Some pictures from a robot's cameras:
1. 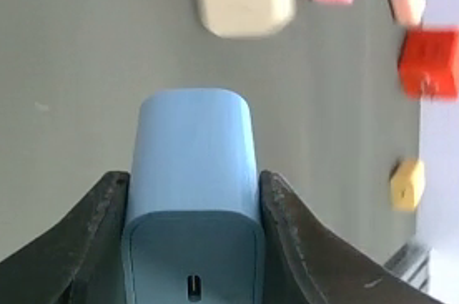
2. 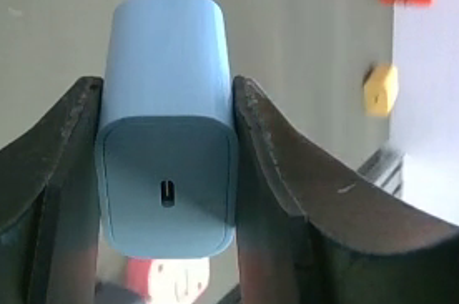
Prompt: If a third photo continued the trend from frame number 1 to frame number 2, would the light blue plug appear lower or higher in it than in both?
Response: higher

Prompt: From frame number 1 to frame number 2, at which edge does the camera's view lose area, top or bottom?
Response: top

